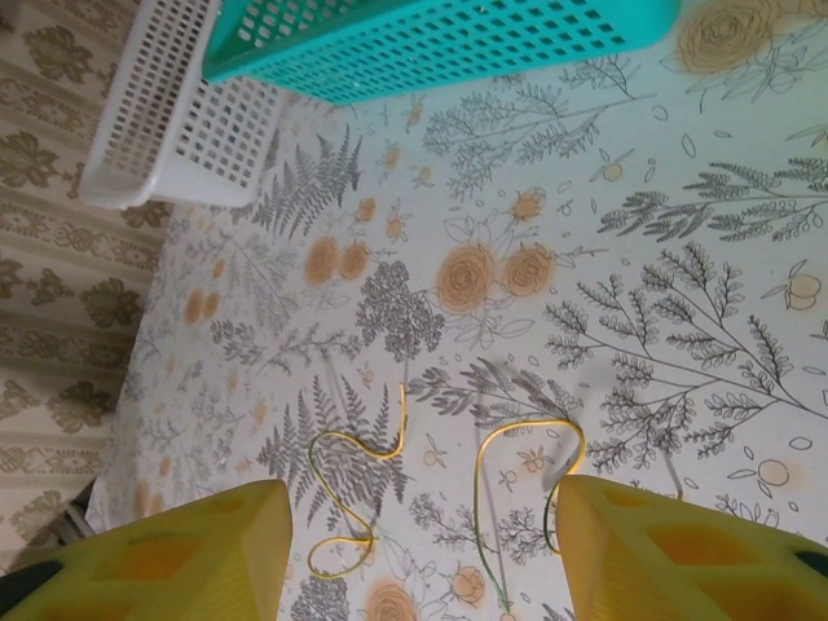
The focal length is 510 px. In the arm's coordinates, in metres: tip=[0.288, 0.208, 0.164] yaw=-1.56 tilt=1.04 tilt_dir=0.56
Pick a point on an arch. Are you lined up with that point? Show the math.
Arch: pixel (476, 494)
Spot straight below the gripper: (675, 504)
Error right in the image ≈ -0.085 m
Error up in the image ≈ 0.007 m
Image right, in the arm's axes = (cos(yaw), sin(yaw)) = (cos(-1.56), sin(-1.56)) = (0.011, -1.000)
Image up, in the arm's axes = (-sin(yaw), cos(yaw)) = (1.000, 0.011)
Move = error right * image right + error up * image up = -0.085 * (0.011, -1.000) + 0.007 * (1.000, 0.011) = (0.006, 0.085) m
Goal = tip + move = (0.288, 0.208) + (0.006, 0.085) = (0.294, 0.293) m
Length of the move = sqrt(0.006^2 + 0.085^2) = 0.085 m
Lined up (within 0.02 m)? 0.085 >= 0.02, so no
